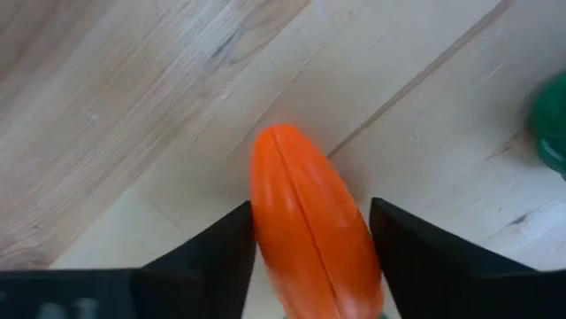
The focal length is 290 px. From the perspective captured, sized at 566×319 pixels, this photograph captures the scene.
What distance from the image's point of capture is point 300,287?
0.289 ft

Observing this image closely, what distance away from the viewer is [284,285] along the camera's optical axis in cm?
9.1

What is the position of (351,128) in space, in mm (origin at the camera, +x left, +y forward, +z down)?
(-24, 105, -12)

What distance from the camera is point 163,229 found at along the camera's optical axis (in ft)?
0.379

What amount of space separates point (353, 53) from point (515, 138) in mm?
70

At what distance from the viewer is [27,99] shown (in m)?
0.100

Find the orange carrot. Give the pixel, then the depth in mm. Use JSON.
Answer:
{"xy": [309, 222], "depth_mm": 84}

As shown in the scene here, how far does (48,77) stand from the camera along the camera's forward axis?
0.098 meters

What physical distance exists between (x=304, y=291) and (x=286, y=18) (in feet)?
0.286

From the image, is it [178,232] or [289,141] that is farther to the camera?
[178,232]

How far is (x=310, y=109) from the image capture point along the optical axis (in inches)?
4.05

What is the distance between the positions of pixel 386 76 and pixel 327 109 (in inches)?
0.91

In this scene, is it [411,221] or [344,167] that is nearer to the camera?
[411,221]

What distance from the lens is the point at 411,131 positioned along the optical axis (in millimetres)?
106

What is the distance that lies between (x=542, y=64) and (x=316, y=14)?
0.082 meters

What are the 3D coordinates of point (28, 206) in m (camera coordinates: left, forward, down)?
(0.101, 0.111, 0.017)

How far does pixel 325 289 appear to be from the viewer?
8.6cm

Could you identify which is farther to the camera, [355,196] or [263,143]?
[355,196]
